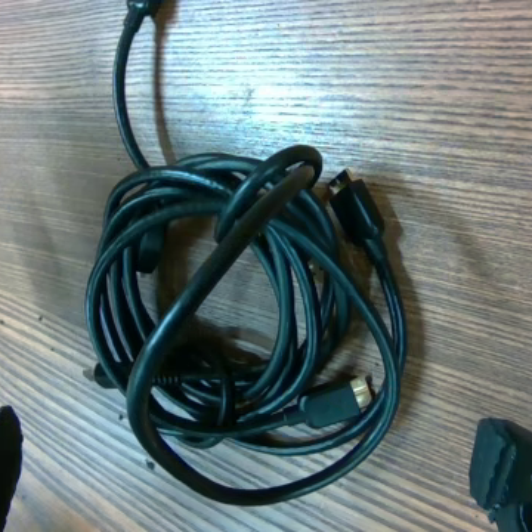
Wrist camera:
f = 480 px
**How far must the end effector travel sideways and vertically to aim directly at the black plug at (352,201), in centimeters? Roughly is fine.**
3 cm to the right and 2 cm up

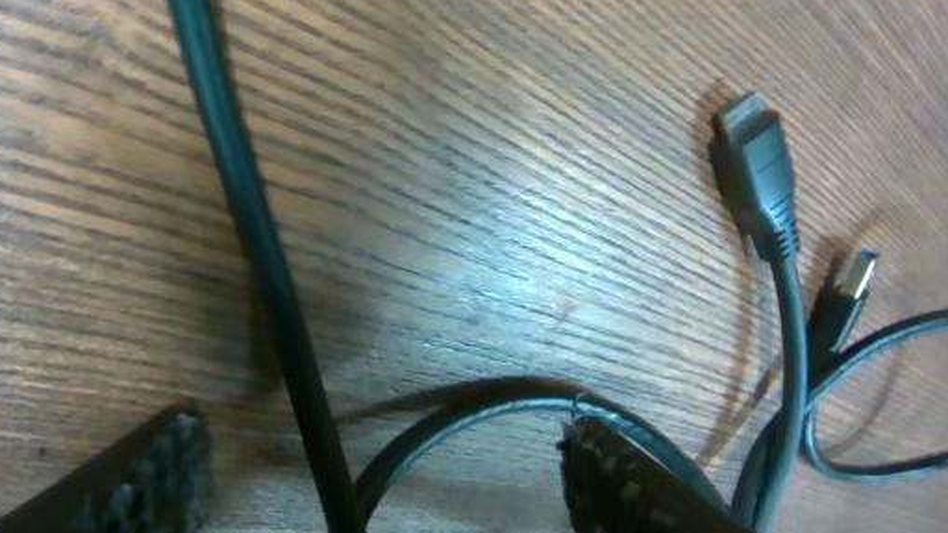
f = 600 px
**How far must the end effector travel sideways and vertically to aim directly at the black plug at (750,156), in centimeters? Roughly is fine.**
8 cm to the right and 3 cm up

